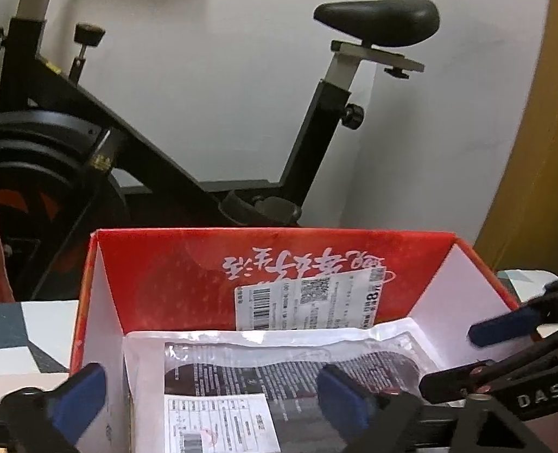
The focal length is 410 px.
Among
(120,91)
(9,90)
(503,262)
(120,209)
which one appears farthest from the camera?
(120,91)

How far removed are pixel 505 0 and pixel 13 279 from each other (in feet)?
3.746

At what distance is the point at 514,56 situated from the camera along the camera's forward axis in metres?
0.590

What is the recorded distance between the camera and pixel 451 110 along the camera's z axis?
0.780m

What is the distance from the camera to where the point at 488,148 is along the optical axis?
0.684 meters

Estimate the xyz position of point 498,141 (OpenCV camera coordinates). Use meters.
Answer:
(0.407, -0.163, 0.657)

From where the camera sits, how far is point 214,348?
0.994ft

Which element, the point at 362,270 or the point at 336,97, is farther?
the point at 336,97

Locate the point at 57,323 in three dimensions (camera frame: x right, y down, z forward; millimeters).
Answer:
(-209, 90, 336)

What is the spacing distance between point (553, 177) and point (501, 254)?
0.171 meters

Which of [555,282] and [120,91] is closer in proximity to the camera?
[555,282]

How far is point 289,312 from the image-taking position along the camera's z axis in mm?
330

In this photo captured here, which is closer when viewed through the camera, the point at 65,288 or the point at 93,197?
the point at 93,197

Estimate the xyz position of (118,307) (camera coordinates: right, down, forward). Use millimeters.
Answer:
(-120, 61, 285)

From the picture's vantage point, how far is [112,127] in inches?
26.94

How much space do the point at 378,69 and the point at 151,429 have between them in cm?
105.6

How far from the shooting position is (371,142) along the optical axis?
1.111m

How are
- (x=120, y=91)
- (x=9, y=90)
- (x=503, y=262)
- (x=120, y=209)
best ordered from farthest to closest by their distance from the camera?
(x=120, y=91) > (x=120, y=209) > (x=503, y=262) > (x=9, y=90)

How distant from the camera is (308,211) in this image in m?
1.258

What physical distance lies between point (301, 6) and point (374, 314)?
2.759 ft

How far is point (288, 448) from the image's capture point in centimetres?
21.7

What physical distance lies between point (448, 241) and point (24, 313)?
0.408 meters

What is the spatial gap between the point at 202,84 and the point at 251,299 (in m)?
0.777
